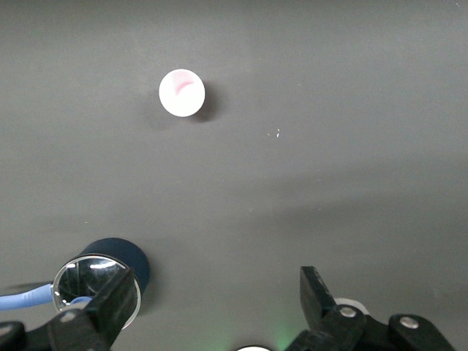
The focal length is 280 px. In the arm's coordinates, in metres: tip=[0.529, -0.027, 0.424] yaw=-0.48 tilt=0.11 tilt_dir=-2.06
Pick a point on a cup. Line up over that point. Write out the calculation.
Cup: pixel (181, 94)
Spot straight below the gripper: (231, 168)
Gap right in the picture ≈ -0.087 m
Gap up in the picture ≈ 0.146 m
Picture right, in the arm's axes = (cos(yaw), sin(yaw)) = (cos(-0.48), sin(-0.48)) = (0.887, -0.462)
Picture up, in the arm's axes = (-sin(yaw), cos(yaw)) = (0.462, 0.887)
Move = gap right × picture right + gap up × picture up = -0.087 × (0.887, -0.462) + 0.146 × (0.462, 0.887) = (-0.010, 0.170) m
New position = tip + move = (0.529, -0.027) + (-0.010, 0.170) = (0.519, 0.143) m
Distance to move = √((-0.010)² + 0.170²) = 0.170 m
Lined up to begin with (within 0.02 m)? 0.170 ≥ 0.02, so no
